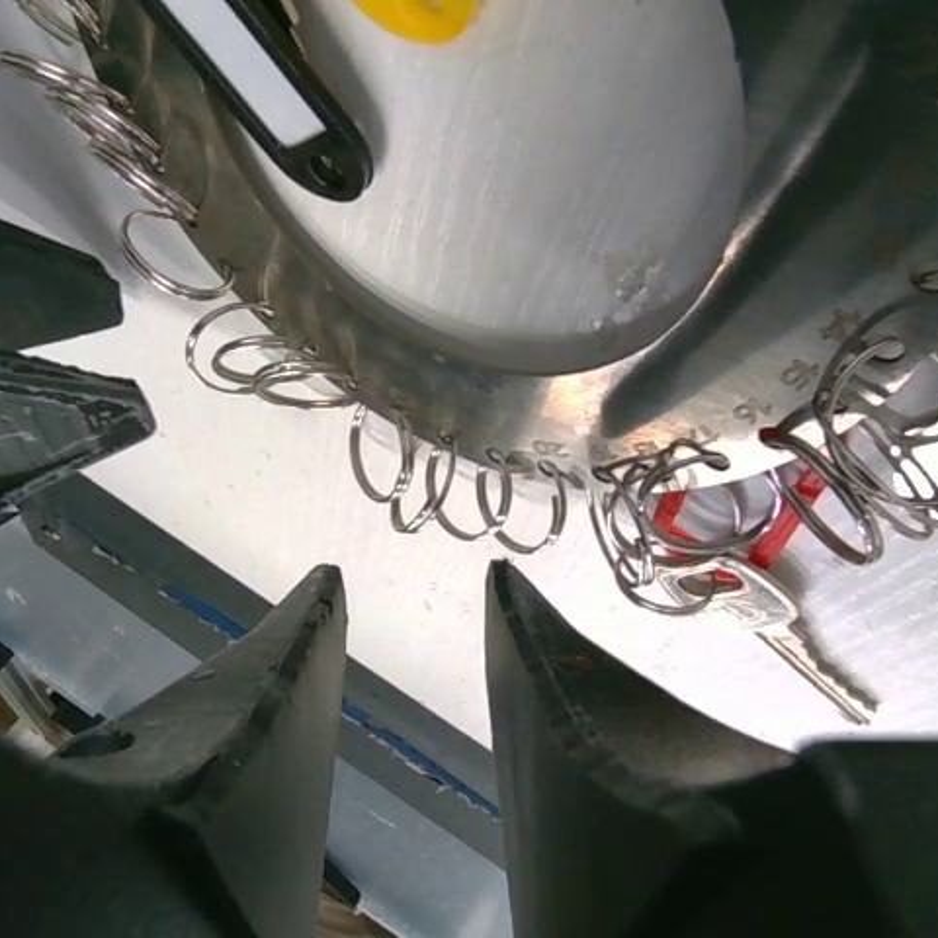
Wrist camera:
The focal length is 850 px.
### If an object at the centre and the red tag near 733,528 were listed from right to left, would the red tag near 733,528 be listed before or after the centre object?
before

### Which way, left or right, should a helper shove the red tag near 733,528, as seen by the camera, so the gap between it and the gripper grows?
right

